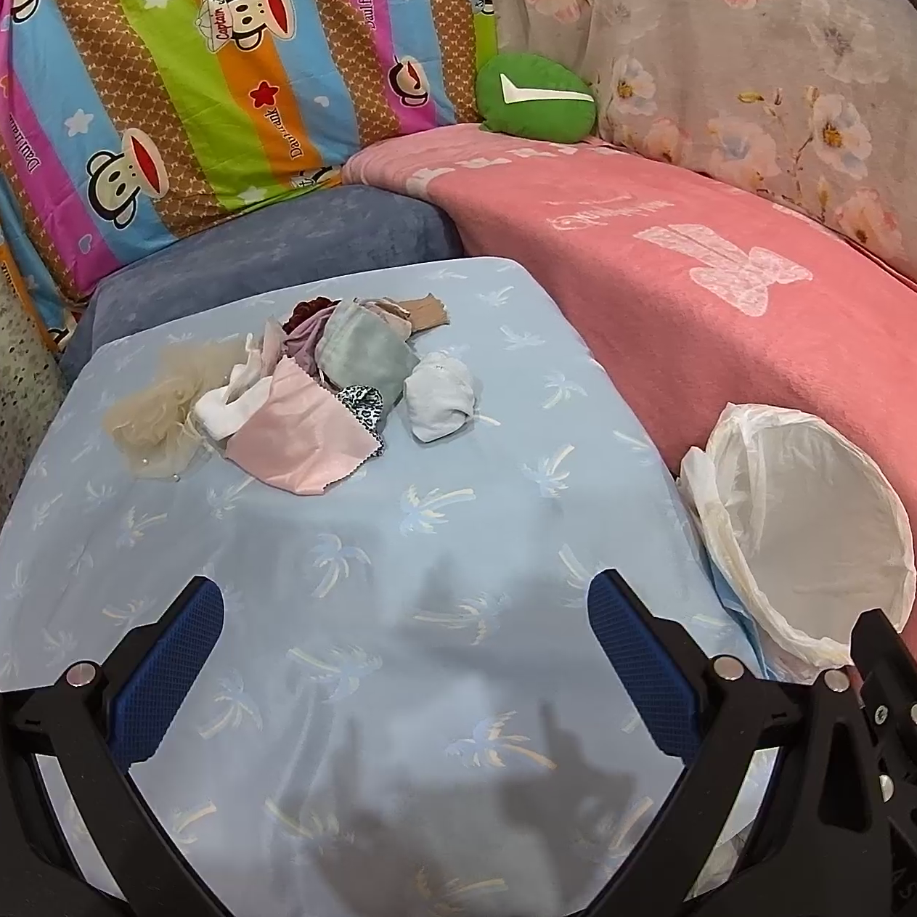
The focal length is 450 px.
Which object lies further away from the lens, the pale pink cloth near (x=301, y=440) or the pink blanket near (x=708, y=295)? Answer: The pink blanket
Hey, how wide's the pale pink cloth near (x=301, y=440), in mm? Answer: 82 mm
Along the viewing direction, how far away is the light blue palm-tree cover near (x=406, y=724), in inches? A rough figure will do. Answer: 8 in
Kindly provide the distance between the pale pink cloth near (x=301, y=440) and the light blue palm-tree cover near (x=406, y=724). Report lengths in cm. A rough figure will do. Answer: 22 cm
